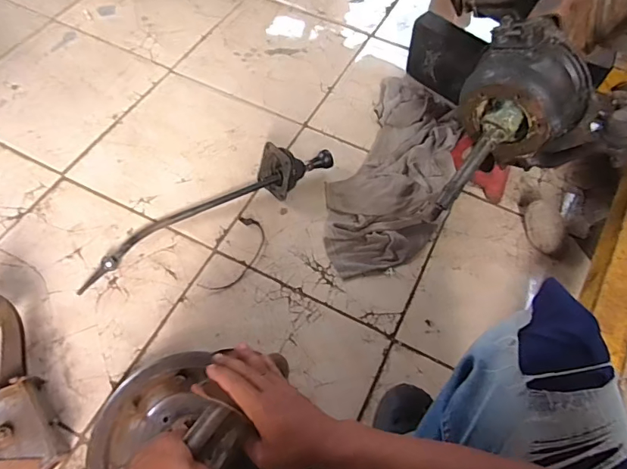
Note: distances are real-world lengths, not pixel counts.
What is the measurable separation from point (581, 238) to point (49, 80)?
1301 millimetres

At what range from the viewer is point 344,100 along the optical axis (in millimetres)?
1154

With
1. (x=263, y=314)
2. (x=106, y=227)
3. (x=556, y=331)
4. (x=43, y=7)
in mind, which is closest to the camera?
(x=556, y=331)

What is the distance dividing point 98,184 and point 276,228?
407 mm

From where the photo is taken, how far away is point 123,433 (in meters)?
0.704

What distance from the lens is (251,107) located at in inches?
44.50

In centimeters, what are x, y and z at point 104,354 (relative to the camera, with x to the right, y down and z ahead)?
(-37.3, 21.6, 80.0)

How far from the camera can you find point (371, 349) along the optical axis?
0.826 meters

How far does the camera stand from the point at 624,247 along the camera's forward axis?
763mm

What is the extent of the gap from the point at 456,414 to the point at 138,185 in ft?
2.671

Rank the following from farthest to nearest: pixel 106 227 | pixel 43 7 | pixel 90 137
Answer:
pixel 43 7, pixel 90 137, pixel 106 227

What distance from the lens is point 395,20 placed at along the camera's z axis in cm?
131.9

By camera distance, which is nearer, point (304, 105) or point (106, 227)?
point (106, 227)

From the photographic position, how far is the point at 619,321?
69.3cm

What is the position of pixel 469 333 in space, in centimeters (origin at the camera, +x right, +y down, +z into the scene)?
(29.4, 18.8, 83.5)

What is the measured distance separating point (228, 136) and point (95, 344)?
545mm

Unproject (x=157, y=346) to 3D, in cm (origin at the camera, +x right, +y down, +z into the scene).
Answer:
(-28.4, 20.6, 81.4)

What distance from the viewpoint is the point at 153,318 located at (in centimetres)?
84.2

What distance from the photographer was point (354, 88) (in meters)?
1.177

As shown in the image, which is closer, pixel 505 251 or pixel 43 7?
pixel 505 251

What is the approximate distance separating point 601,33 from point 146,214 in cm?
98.1

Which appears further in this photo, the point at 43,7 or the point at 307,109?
the point at 43,7

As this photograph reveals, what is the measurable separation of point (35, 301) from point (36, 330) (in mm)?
57
